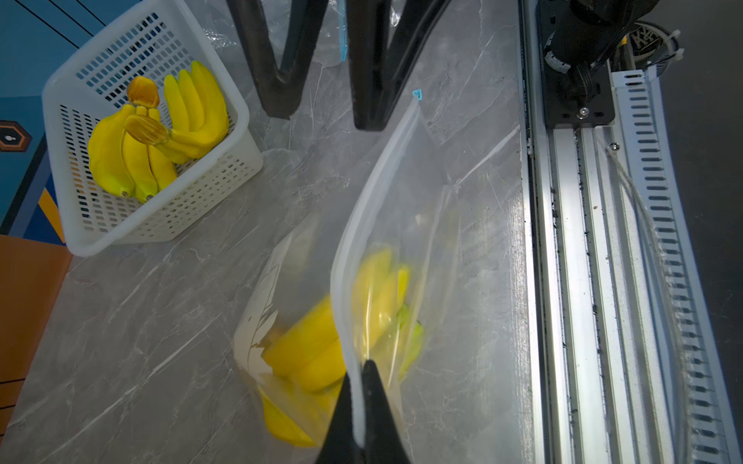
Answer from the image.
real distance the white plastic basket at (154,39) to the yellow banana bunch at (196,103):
157 mm
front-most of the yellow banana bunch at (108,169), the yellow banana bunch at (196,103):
the yellow banana bunch at (108,169)
